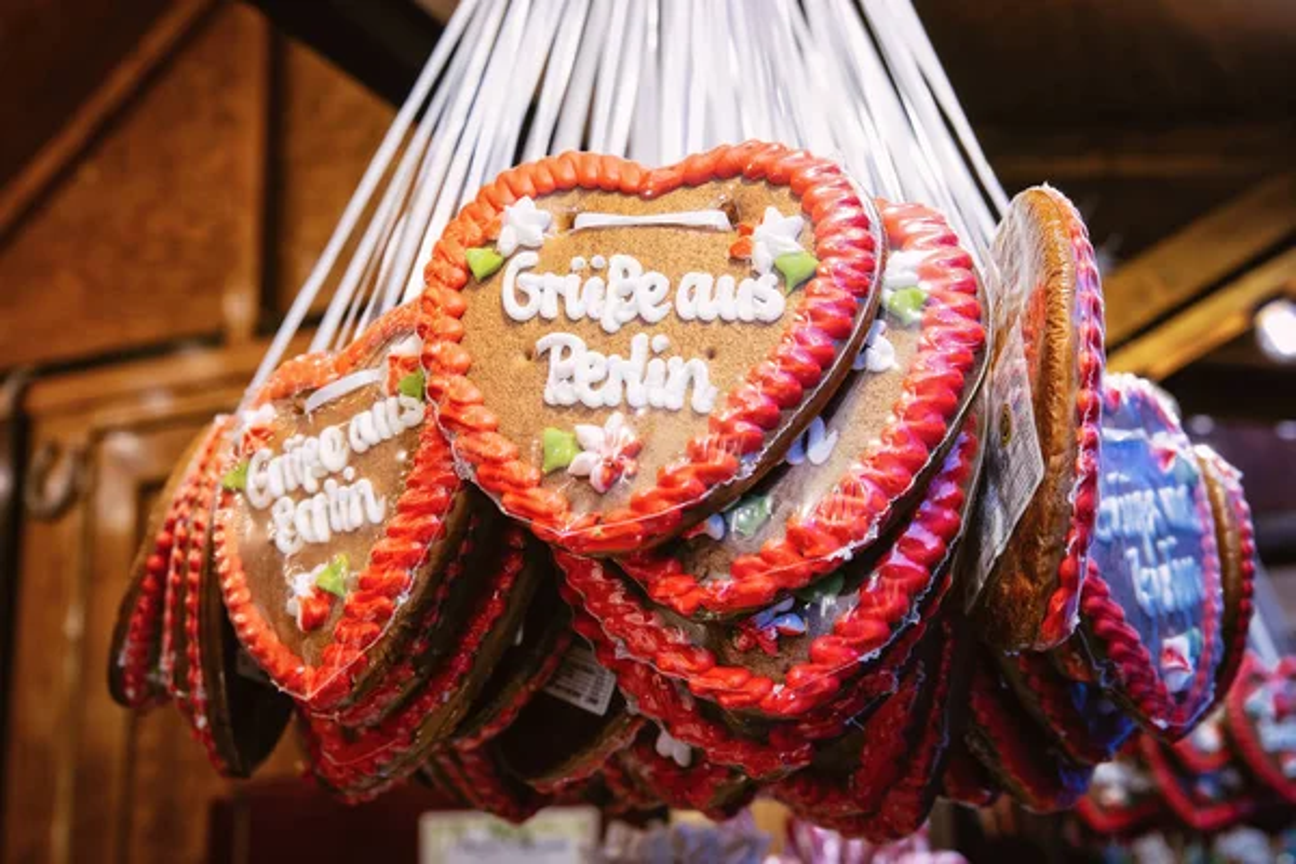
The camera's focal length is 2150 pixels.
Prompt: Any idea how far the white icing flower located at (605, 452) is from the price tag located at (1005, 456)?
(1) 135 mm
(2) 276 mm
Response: 1

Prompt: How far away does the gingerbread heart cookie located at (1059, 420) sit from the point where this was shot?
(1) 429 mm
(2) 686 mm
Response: 2

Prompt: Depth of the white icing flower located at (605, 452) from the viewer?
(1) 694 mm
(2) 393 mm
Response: 1

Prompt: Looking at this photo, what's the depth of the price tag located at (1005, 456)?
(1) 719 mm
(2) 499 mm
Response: 1

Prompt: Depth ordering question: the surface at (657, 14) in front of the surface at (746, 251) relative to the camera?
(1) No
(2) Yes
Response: 1

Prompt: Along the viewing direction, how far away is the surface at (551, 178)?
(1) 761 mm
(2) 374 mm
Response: 1

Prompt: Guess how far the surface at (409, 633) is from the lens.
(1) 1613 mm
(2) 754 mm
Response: 2

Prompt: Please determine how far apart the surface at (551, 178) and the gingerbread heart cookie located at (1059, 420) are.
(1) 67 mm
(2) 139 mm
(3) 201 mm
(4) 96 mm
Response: 3

